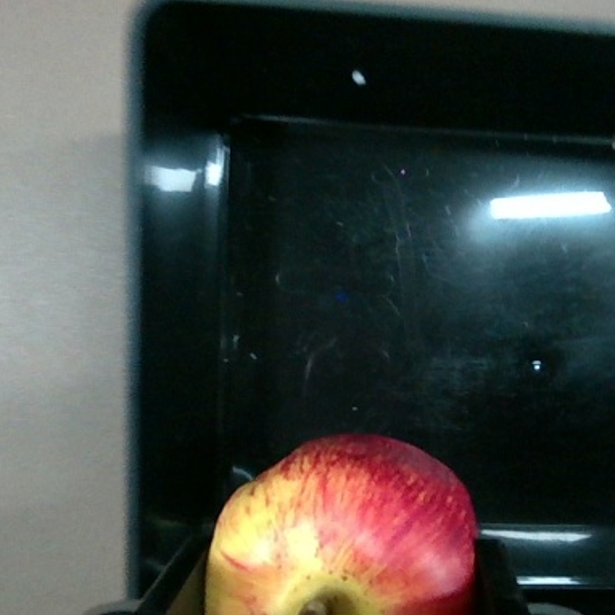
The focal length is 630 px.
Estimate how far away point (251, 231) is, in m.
0.284
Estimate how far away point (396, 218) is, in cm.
28.7
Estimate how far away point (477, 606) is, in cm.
13.9
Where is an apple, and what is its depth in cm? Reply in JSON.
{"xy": [343, 580], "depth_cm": 13.4}
